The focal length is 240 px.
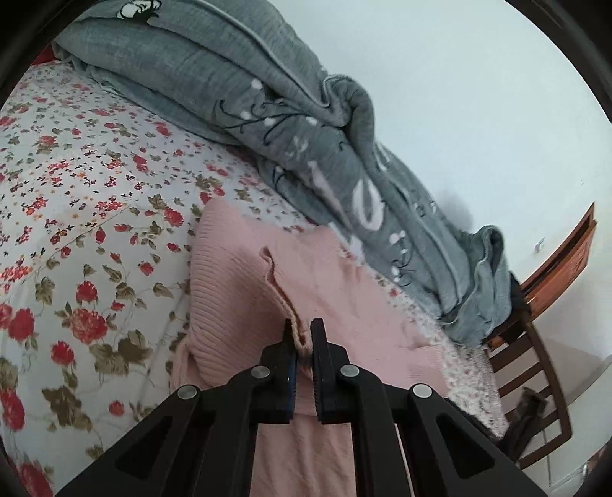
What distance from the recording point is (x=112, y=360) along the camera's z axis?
0.08 m

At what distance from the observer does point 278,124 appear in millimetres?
291

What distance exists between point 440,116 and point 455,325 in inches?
26.10

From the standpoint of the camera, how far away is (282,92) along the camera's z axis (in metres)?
0.28

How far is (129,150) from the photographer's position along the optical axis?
0.18 meters

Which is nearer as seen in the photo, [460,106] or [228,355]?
[228,355]

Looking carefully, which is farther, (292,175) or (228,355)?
(292,175)

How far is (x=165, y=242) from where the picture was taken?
156 mm

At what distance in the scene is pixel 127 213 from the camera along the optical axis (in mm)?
139

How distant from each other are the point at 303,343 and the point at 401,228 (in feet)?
1.28

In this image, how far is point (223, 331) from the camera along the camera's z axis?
12.0 cm

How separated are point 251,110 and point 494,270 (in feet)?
2.57

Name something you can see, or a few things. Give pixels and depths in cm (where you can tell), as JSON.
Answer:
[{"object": "sweater", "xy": [324, 279], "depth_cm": 28.1}, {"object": "wooden chair", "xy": [539, 366]}]

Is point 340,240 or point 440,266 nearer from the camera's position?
point 340,240

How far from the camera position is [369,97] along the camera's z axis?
0.33 meters

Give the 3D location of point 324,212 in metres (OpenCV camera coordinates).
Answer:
(0.037, -0.088, 0.381)

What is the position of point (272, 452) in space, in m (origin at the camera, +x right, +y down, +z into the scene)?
(-0.016, 0.105, 0.101)

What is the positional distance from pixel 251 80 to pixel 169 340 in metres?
0.33
